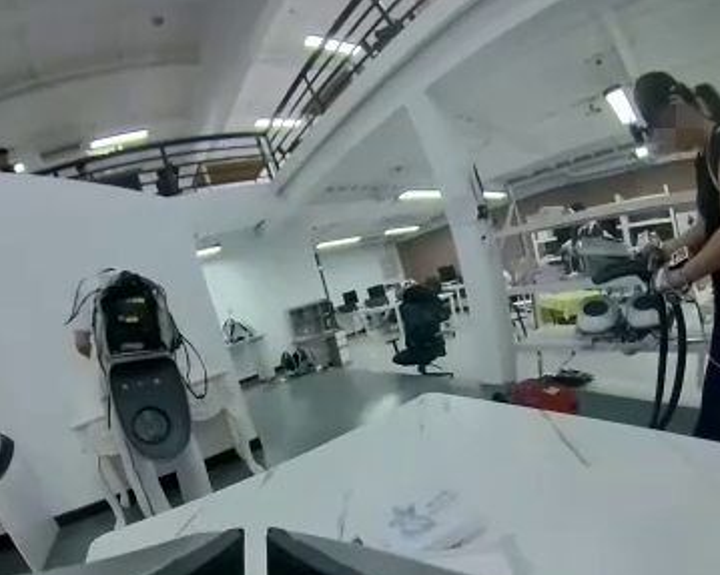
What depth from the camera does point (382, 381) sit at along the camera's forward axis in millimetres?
3265

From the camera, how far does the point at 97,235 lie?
1.622 metres

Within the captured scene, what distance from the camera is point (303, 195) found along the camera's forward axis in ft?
13.068

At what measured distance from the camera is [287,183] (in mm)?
4104

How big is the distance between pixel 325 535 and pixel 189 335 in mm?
2004

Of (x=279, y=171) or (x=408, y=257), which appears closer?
(x=279, y=171)

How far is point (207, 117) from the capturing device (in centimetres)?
566.8

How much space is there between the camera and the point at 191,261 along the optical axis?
201.3 cm

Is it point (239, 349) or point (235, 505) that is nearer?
point (235, 505)

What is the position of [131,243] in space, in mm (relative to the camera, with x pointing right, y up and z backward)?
(-1515, 409, -1765)

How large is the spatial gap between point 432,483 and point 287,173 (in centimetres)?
409.2

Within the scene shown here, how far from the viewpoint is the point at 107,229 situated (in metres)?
1.674

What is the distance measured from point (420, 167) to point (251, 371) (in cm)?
399.9

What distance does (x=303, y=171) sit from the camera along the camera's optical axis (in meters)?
3.807

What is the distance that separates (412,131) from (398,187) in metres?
2.014

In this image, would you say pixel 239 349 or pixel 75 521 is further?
pixel 239 349

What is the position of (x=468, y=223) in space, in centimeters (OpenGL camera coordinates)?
(79.7, 48.3, -241.0)

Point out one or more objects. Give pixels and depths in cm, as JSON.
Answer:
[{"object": "paper scrap", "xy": [434, 515], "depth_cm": 23.6}]
